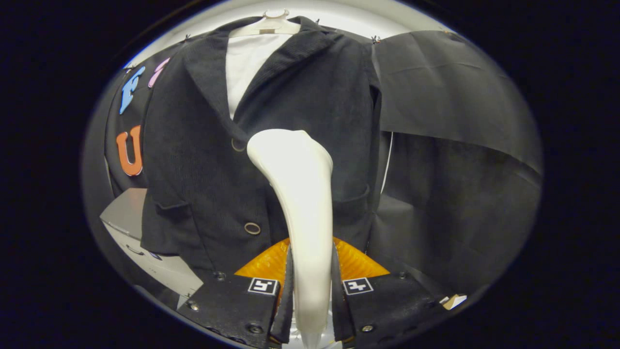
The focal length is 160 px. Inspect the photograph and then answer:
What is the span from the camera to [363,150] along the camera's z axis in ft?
0.709

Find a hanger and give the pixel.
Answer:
[271, 23]

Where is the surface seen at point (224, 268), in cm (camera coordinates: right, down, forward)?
(-14.9, 17.5, 18.1)

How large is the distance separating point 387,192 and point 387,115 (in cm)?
49.1

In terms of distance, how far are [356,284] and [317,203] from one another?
3.03 inches

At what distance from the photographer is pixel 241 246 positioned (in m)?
0.192

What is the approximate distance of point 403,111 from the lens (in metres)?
0.588

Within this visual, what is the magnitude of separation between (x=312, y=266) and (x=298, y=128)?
0.174 m

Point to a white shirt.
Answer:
(247, 63)

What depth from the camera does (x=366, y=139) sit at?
21.6 centimetres

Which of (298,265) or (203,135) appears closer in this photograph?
(298,265)

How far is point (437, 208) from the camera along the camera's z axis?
540 mm

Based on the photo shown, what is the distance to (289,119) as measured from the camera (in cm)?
18.4

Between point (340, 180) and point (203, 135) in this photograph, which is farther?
point (340, 180)

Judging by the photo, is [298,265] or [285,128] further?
[285,128]

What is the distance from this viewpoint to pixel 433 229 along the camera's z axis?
55.0cm

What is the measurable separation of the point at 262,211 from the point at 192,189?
0.104 meters

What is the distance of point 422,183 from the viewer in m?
0.622

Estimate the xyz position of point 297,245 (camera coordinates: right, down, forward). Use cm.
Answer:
(-1.4, 6.2, 11.2)
